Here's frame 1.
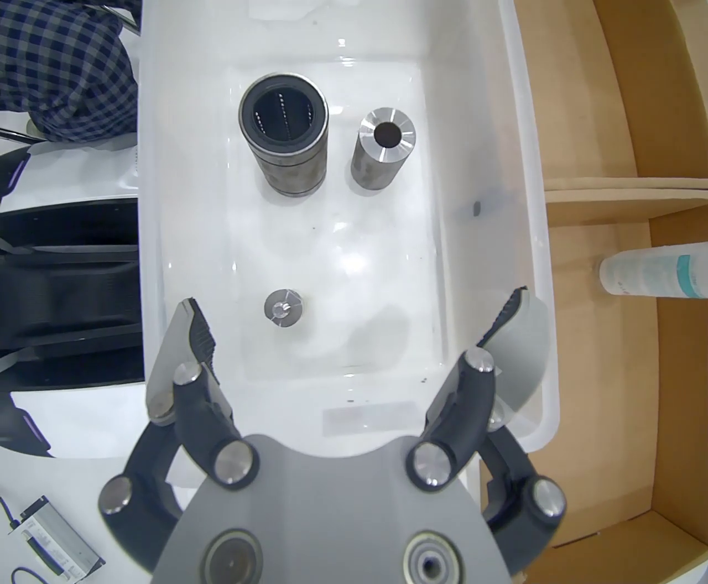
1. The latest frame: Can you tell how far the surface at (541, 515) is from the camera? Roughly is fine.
2 inches.
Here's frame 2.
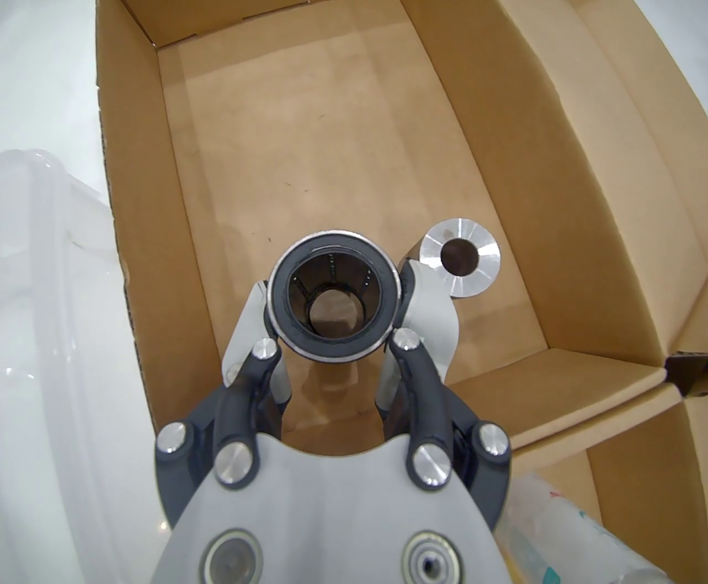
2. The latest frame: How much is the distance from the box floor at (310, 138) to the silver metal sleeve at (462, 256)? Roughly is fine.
5 inches.
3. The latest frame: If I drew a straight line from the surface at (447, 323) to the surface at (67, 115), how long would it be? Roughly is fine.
13 inches.
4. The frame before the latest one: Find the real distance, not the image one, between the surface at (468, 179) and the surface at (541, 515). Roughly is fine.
7 inches.
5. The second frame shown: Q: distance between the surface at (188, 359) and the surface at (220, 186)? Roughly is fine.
5 inches.
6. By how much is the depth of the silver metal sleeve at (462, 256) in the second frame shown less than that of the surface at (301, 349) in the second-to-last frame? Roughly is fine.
4 inches.
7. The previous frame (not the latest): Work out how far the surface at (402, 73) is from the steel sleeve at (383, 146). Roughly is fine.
4 inches.
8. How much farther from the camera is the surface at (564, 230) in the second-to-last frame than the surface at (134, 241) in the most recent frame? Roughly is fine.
4 inches.
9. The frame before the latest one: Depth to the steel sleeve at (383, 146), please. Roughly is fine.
7 inches.
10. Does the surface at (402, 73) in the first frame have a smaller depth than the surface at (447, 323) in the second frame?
No.
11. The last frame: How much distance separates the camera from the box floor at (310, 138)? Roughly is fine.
7 inches.
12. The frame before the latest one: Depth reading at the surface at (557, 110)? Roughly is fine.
9 inches.
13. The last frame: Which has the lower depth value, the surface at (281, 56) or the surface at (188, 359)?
The surface at (188, 359).
